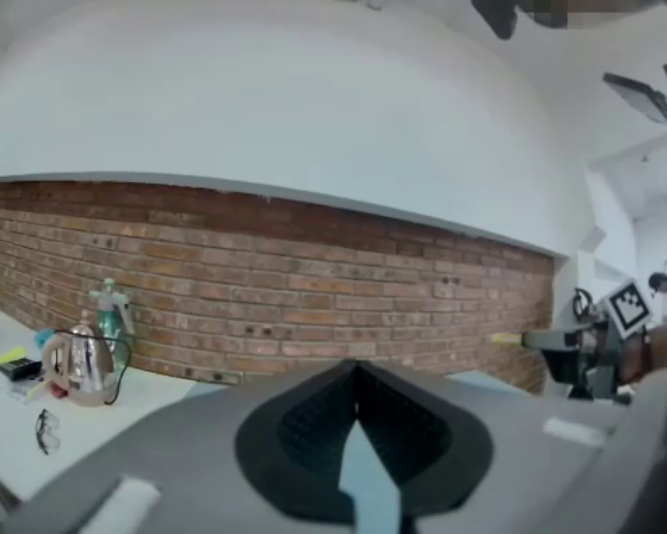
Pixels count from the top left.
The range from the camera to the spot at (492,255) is 93 cm.
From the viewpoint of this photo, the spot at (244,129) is 58 cm away.
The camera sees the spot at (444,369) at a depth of 82 cm.
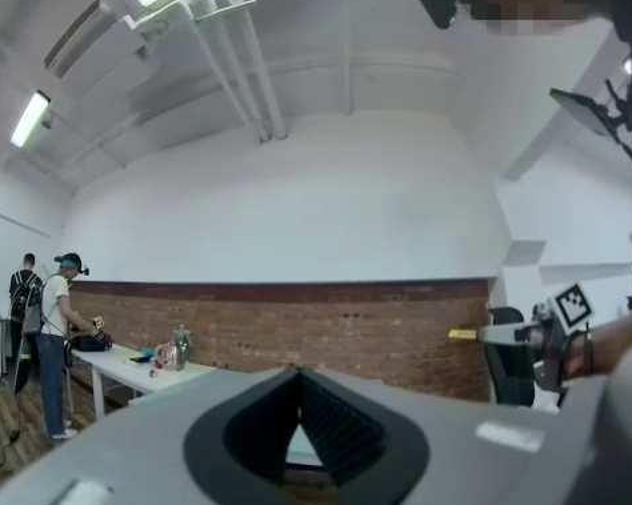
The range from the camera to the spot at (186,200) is 164 cm.
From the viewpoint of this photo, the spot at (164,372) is 96 cm away.
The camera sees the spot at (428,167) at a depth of 150 cm.
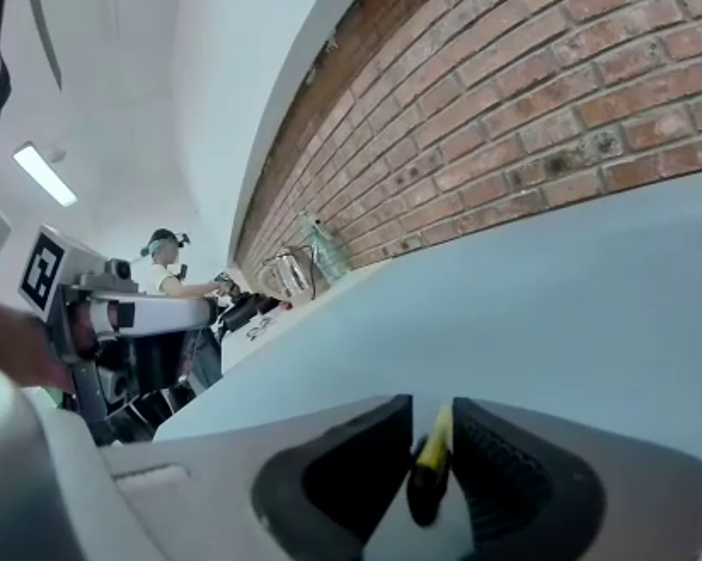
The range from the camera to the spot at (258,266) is 262 cm.
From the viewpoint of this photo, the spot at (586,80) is 23 cm away.
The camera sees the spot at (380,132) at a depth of 64 cm.
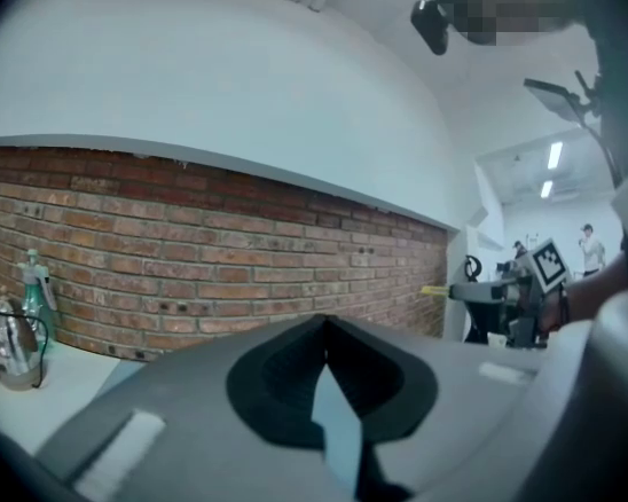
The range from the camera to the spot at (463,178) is 120 cm.
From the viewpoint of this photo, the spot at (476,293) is 20 cm away.
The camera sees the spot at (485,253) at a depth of 232 cm.
